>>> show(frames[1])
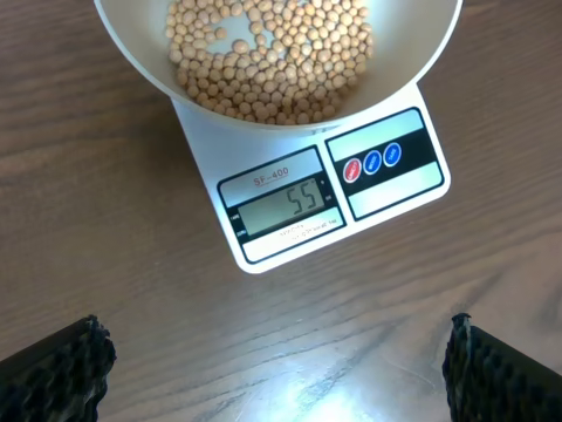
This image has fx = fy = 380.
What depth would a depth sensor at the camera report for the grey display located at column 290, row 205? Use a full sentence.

From the look of it, the grey display located at column 290, row 205 is 24.3 cm from the camera.

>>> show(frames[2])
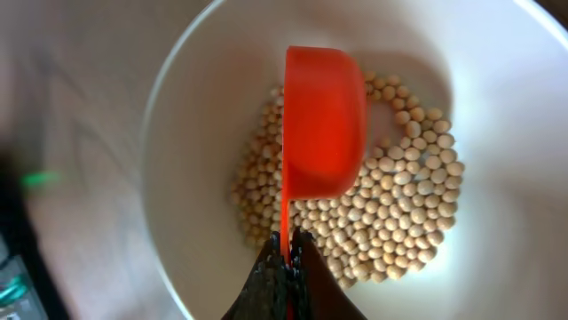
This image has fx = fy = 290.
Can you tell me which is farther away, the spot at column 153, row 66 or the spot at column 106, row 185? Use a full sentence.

Measured from the camera, the farther of the spot at column 153, row 66 and the spot at column 106, row 185 is the spot at column 106, row 185.

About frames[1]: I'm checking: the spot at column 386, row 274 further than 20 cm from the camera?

Yep.

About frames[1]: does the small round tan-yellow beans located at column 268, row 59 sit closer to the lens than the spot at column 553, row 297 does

Yep.

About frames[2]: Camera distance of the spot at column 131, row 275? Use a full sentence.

The distance between the lens and the spot at column 131, row 275 is 30.3 cm.

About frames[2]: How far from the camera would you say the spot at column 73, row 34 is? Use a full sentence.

Measured from the camera, the spot at column 73, row 34 is 30.0 cm away.

